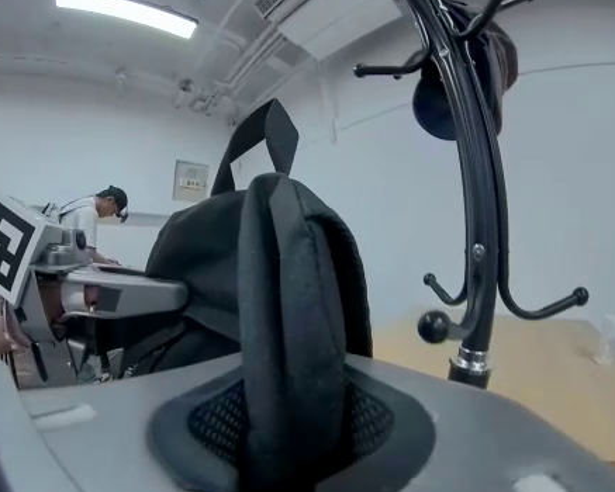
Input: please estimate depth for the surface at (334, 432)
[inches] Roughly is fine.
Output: Approx. 3in.
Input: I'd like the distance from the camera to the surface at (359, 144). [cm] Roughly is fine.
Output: Approx. 153cm.
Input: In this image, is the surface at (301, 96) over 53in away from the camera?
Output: Yes.
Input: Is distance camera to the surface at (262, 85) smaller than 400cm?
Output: Yes.
